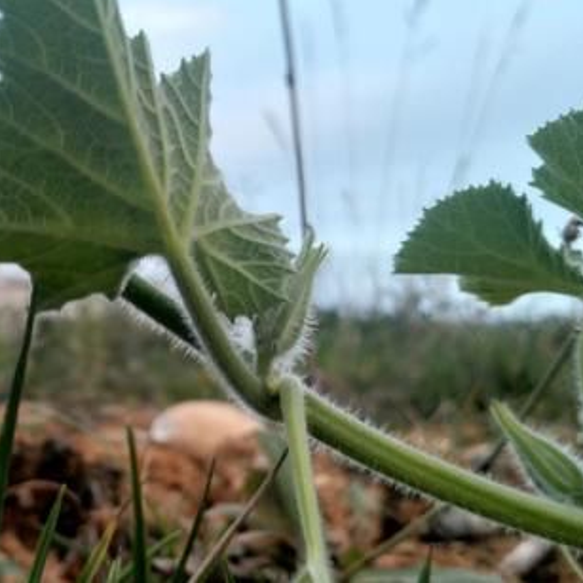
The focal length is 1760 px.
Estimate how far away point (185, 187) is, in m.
0.369
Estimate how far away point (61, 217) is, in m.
0.364
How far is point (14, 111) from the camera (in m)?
0.350
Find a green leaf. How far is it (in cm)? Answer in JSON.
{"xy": [488, 247], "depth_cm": 42.5}
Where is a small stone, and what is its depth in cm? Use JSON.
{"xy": [202, 428], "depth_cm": 78.6}
